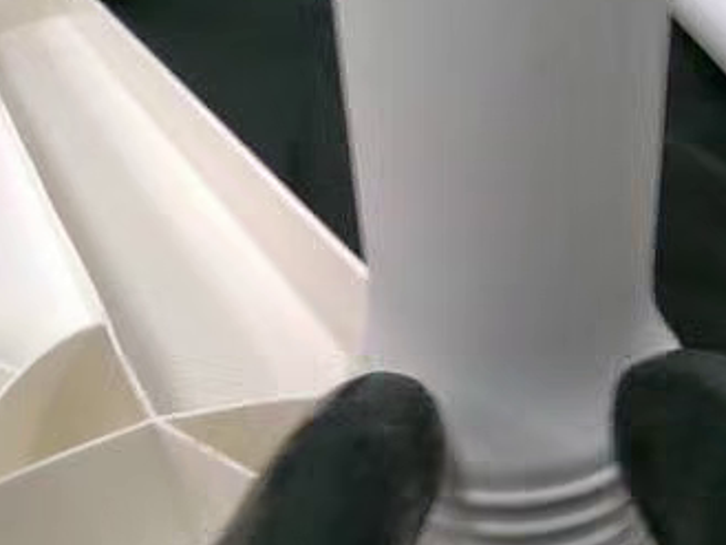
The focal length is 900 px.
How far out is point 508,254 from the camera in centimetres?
8.9

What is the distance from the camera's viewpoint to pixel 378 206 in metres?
0.096

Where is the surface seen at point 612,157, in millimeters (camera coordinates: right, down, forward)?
(25, -11, 86)

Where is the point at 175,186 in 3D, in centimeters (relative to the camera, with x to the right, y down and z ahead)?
(-4.9, -2.3, 24.3)

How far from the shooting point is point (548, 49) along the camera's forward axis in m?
0.079

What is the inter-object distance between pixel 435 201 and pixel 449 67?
1.4cm

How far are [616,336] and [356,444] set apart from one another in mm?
35

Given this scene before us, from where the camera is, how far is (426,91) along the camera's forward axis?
0.084m

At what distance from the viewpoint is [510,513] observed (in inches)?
3.91

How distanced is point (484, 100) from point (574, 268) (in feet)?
0.067

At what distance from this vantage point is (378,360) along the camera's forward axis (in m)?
0.106

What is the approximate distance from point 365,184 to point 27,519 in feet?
0.209

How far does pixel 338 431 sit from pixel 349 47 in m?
0.039

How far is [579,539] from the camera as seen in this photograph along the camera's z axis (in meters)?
0.100

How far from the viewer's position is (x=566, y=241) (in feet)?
0.290

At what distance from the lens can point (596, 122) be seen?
0.272ft

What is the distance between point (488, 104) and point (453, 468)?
0.041m

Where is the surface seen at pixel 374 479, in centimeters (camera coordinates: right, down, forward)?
(0.1, 1.7, 7.3)
